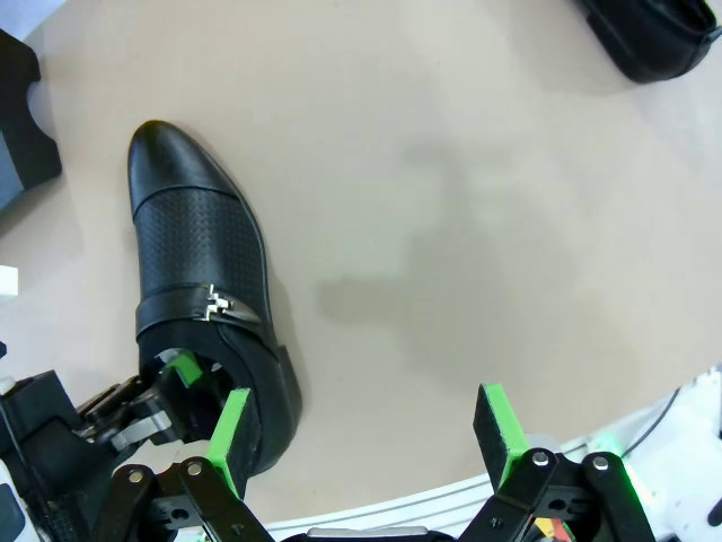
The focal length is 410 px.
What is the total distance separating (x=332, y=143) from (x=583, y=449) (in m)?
0.479

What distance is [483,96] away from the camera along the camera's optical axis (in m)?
0.276

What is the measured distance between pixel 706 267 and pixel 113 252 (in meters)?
0.543

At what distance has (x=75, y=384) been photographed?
0.353 metres

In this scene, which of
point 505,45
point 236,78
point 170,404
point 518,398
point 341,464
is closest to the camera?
point 170,404

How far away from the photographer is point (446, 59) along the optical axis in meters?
0.273

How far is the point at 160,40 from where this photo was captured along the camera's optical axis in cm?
28.4

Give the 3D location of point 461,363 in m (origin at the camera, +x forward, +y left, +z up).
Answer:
(0.315, -0.080, -0.067)

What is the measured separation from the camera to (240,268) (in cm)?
26.8

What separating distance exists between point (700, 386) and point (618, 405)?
10.22 inches

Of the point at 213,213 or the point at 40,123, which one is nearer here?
the point at 213,213

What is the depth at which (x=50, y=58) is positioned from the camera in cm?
29.2

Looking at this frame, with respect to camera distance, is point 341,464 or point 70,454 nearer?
point 70,454

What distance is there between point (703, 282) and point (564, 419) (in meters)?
0.185

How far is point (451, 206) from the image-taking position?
0.963 feet

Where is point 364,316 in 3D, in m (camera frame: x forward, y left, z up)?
(0.314, -0.003, -0.029)

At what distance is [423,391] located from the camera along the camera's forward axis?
32.1cm

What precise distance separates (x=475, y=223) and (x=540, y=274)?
0.067 meters

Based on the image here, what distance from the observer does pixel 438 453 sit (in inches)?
13.04

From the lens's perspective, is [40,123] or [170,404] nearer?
[170,404]

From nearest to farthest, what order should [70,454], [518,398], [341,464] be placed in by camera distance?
[70,454] → [518,398] → [341,464]

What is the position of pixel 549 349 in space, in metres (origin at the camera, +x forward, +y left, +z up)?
(0.307, -0.154, -0.058)

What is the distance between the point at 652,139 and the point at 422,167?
0.668ft
